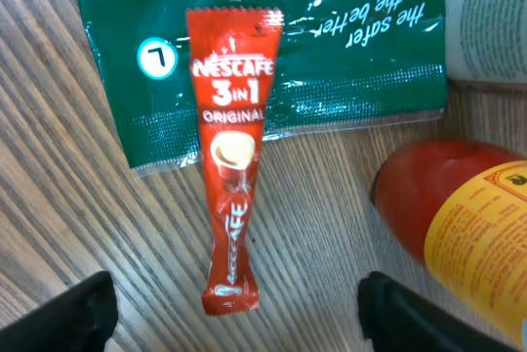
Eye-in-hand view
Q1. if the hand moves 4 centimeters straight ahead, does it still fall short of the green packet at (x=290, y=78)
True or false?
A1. true

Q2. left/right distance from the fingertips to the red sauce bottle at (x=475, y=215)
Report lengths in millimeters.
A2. 82 millimeters right

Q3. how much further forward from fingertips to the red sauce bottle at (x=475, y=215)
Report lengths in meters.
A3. 0.021 meters

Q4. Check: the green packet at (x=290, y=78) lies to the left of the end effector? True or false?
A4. false

